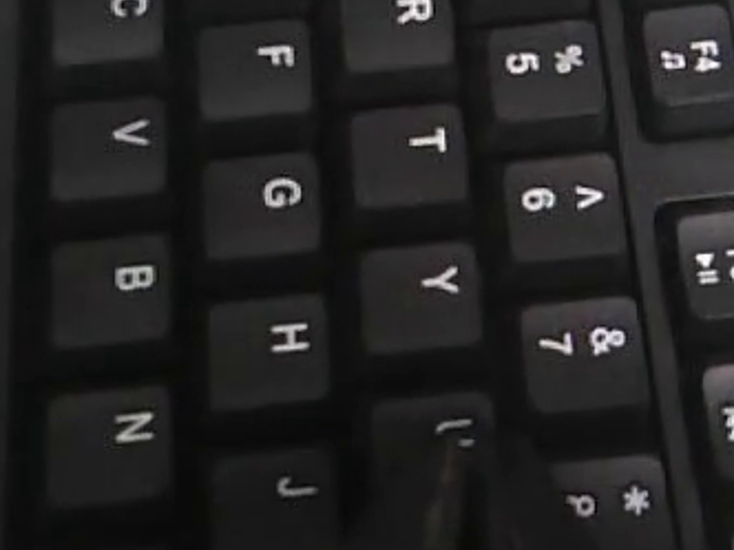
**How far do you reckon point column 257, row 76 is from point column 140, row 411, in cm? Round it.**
5

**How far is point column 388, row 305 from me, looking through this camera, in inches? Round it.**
5

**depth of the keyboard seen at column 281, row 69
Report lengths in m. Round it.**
0.14

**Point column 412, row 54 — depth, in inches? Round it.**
6

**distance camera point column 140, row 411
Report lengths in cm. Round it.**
13

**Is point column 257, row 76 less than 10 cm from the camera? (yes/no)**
No.

